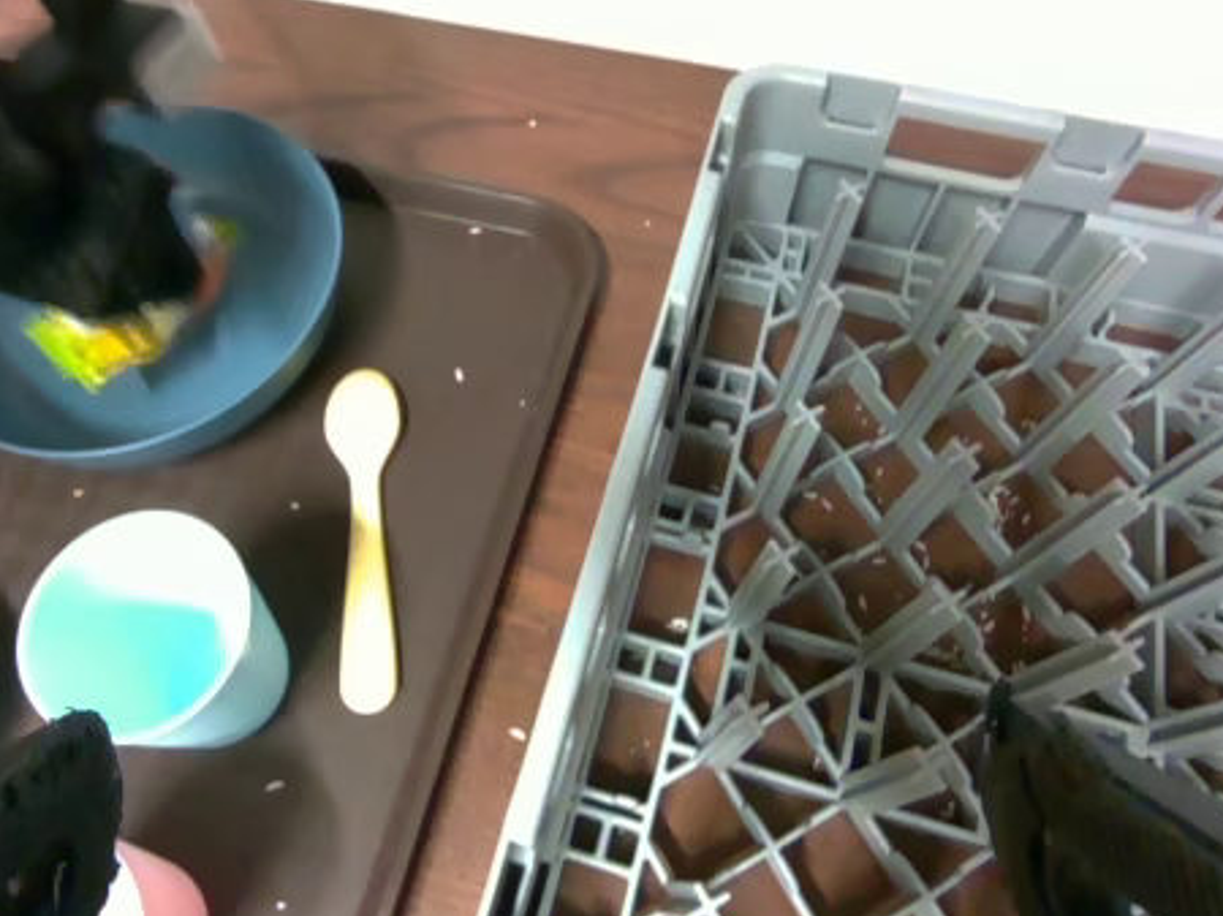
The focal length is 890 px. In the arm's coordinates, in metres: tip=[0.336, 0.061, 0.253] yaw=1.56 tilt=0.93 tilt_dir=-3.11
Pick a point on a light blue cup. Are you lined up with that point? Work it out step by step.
Light blue cup: pixel (150, 645)
Where the gripper would land if lowered vertically: (569, 893)
Gap right in the image ~ -0.154 m
Gap up in the image ~ 0.079 m
Image right, in the arm's axes = (cos(yaw), sin(yaw)) = (cos(1.56), sin(1.56)) = (0.011, 1.000)
Image up, in the arm's axes = (-sin(yaw), cos(yaw)) = (-1.000, 0.011)
Move = gap right * image right + gap up * image up = -0.154 * (0.011, 1.000) + 0.079 * (-1.000, 0.011) = (-0.081, -0.153) m
Target = tip + move = (0.336, 0.061) + (-0.081, -0.153) = (0.255, -0.092) m
Length of the move = sqrt((-0.081)**2 + (-0.153)**2) = 0.173 m
Lined up (within 0.02 m)? 0.173 >= 0.02, so no
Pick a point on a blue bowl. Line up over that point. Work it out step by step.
Blue bowl: pixel (243, 188)
Where the gripper would land if lowered vertically: (569, 893)
Gap right in the image ~ -0.165 m
Gap up in the image ~ 0.324 m
Image right, in the arm's axes = (cos(yaw), sin(yaw)) = (cos(1.56), sin(1.56)) = (0.011, 1.000)
Image up, in the arm's axes = (-sin(yaw), cos(yaw)) = (-1.000, 0.011)
Move = gap right * image right + gap up * image up = -0.165 * (0.011, 1.000) + 0.324 * (-1.000, 0.011) = (-0.326, -0.161) m
Target = tip + move = (0.336, 0.061) + (-0.326, -0.161) = (0.010, -0.100) m
Length of the move = sqrt((-0.326)**2 + (-0.161)**2) = 0.364 m
Lined up to begin with (within 0.02 m)? 0.364 >= 0.02, so no
